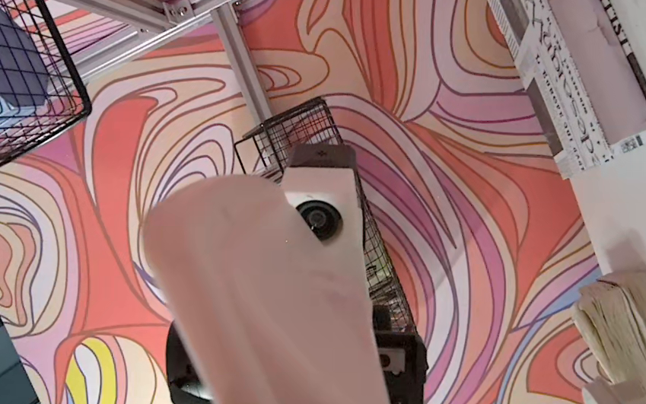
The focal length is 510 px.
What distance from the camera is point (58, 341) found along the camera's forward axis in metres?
0.886

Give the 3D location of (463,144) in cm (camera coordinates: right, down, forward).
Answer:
(20.7, -7.9, 74.9)

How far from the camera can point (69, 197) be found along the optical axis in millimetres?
843

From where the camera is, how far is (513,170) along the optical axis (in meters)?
0.745

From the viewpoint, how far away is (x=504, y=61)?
0.723 m

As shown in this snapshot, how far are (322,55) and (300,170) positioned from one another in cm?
56.1

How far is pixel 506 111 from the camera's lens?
28.87 inches

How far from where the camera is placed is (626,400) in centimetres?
23.9

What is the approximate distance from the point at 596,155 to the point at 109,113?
0.692 meters

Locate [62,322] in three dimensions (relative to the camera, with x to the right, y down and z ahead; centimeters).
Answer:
(-44.2, 19.0, 88.0)

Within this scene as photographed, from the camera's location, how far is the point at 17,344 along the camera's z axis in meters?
0.896

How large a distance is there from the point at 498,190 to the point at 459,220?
69 millimetres

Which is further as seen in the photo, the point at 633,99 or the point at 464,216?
the point at 464,216

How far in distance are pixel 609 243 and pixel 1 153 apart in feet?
2.073

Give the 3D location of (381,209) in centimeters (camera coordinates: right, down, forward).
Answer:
(8.9, 1.1, 78.1)

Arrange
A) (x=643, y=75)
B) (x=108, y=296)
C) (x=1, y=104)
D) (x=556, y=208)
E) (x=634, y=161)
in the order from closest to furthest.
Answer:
(x=1, y=104), (x=643, y=75), (x=634, y=161), (x=556, y=208), (x=108, y=296)

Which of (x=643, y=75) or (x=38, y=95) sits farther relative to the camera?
(x=643, y=75)

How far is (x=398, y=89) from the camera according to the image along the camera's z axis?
29.52 inches

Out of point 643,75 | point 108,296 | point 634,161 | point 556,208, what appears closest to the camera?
point 643,75

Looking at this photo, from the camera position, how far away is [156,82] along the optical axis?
795 mm

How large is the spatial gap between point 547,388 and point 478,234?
0.827ft

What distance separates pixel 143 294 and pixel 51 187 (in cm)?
22.0

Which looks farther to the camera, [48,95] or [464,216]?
[464,216]
